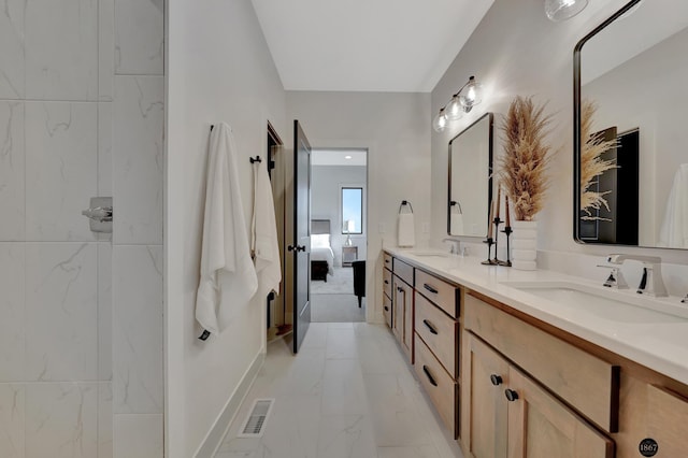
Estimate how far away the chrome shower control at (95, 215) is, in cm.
102.4
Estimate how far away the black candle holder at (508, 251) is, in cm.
176.3
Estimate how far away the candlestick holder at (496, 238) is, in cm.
186.7
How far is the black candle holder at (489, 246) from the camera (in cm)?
185.7
